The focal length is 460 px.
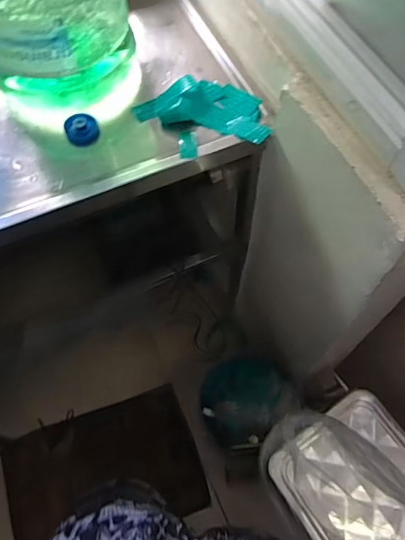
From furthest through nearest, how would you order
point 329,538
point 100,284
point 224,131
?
point 100,284
point 329,538
point 224,131

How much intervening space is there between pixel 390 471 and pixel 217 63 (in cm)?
81.4

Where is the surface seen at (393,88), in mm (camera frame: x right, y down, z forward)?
(240, -228, 559)

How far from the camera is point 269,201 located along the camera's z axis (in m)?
0.883

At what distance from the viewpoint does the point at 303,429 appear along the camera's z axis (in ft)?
3.117

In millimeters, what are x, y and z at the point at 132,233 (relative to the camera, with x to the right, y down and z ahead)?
(-197, -106, 1302)

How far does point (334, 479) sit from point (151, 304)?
27.54 inches

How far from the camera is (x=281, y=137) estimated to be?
70.8 cm

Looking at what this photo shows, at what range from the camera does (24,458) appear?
4.110 feet

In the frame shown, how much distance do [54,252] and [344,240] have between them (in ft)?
2.623

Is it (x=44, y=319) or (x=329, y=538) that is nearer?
(x=329, y=538)

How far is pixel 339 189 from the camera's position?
0.619m

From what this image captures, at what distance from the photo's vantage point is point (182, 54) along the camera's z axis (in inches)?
31.97

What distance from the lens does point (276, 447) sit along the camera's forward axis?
934mm

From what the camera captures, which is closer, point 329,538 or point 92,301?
point 329,538

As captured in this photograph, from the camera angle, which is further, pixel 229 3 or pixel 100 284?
pixel 100 284

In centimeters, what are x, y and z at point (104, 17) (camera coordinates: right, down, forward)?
(-16.2, -41.6, 73.0)

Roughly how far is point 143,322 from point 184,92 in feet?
2.616

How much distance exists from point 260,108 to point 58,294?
0.759 m

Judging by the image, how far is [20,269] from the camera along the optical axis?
1.153 metres

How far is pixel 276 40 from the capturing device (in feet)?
2.207

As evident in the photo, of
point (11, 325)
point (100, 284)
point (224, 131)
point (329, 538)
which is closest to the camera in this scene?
point (224, 131)

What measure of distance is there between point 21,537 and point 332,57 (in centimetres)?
130.5
